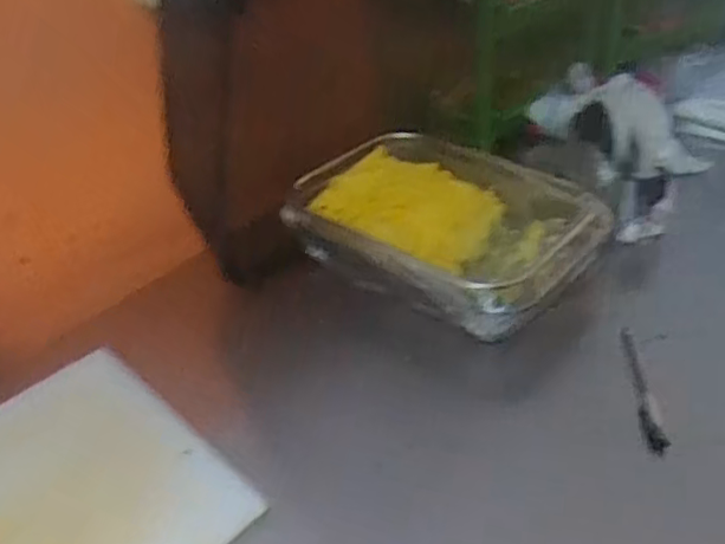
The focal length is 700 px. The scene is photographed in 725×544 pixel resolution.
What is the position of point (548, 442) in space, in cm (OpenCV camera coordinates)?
(19.6, 18.0, 73.7)

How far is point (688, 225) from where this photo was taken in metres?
0.812

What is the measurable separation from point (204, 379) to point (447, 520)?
31.1cm

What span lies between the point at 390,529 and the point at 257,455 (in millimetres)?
171

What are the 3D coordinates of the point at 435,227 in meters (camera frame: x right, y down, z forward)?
(0.078, -0.047, 0.749)

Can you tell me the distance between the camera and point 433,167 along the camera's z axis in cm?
79.7

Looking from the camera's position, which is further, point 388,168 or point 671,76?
point 671,76

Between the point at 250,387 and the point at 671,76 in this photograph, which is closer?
the point at 250,387

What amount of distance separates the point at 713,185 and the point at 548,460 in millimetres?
419

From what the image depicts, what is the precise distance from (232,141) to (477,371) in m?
0.431

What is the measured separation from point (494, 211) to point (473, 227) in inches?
1.18

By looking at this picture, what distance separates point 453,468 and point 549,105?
1.594 feet

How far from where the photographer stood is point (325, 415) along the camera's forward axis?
78.1cm

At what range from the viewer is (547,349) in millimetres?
717

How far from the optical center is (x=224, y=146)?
912 mm

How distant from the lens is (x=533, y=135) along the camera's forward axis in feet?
3.132

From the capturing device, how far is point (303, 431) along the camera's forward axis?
78.8 cm

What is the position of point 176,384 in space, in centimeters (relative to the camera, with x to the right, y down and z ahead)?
(-20.1, 12.2, 76.9)

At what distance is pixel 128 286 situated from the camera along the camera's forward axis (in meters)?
0.801

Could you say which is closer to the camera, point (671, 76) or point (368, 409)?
point (368, 409)

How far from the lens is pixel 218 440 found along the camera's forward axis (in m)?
0.788
